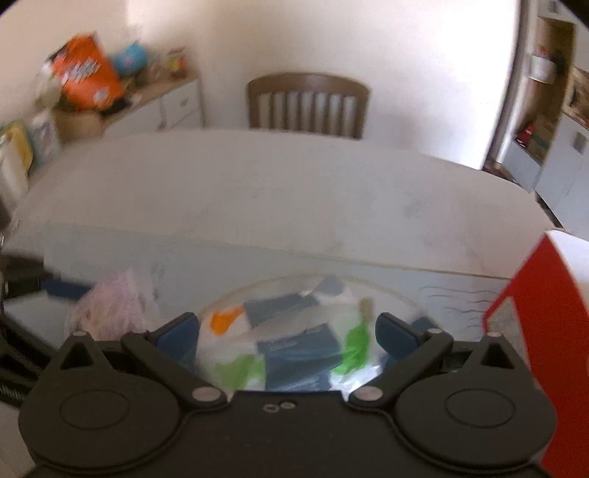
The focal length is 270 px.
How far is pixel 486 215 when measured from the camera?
325 millimetres

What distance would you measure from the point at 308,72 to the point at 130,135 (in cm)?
73.3

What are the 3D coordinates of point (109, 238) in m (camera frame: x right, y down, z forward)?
(-0.209, -0.015, 0.272)

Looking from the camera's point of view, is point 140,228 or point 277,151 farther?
point 277,151

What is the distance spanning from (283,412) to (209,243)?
0.773 feet

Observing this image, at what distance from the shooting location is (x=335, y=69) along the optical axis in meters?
0.875

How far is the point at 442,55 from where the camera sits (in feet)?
2.389

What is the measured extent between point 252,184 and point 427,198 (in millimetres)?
240

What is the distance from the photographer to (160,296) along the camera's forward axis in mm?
221

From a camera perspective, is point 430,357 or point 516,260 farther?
point 516,260

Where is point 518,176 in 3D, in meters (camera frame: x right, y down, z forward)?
(2.269, -0.734, 1.909)

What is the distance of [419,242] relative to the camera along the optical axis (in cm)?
27.8

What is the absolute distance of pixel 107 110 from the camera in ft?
1.751

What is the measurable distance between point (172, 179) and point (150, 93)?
67.6cm

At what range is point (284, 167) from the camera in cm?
37.8

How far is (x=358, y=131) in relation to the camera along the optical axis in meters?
0.981

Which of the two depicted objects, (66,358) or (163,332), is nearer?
(66,358)

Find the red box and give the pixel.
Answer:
(541, 331)
